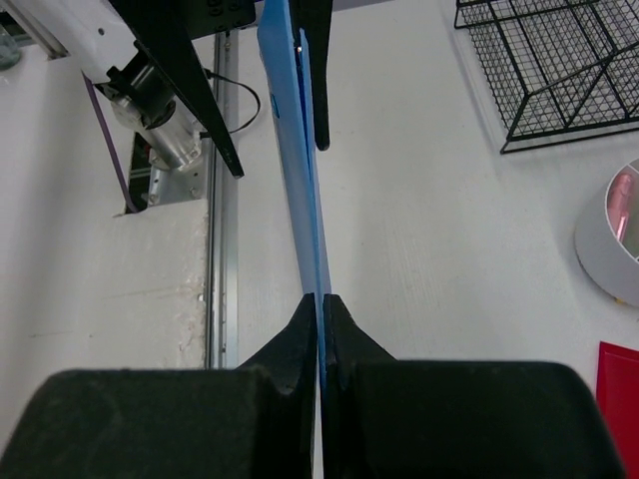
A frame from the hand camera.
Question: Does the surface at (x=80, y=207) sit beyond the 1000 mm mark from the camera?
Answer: no

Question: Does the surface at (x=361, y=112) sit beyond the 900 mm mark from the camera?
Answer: no

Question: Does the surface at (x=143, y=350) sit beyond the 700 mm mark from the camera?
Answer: no

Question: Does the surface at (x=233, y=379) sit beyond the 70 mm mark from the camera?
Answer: no

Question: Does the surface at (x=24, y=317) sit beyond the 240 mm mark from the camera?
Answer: yes

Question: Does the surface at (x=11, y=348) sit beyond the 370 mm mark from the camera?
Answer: yes

